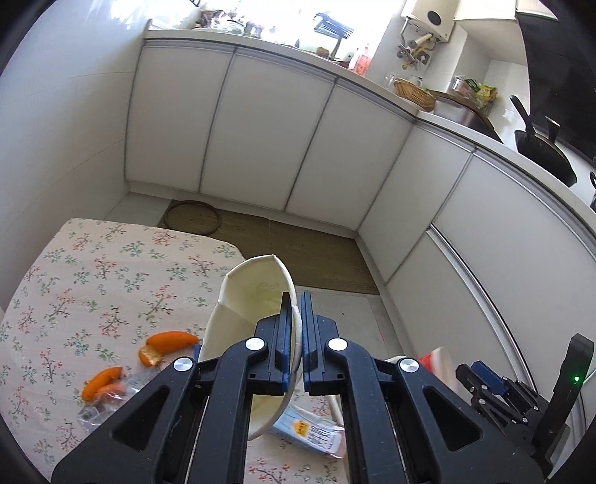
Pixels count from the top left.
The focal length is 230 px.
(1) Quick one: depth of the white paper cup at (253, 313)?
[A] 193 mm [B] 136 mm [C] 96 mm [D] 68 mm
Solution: [B]
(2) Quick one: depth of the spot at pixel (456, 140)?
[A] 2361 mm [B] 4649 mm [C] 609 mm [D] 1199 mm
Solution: [C]
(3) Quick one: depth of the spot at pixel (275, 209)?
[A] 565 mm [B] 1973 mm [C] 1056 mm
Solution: [C]
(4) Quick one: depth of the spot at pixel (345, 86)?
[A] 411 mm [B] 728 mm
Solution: [B]
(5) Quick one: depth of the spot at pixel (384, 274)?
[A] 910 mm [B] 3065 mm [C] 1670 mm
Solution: [A]
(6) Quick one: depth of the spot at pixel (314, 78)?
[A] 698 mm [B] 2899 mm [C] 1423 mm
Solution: [A]
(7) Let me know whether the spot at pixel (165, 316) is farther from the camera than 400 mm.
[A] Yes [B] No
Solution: [B]
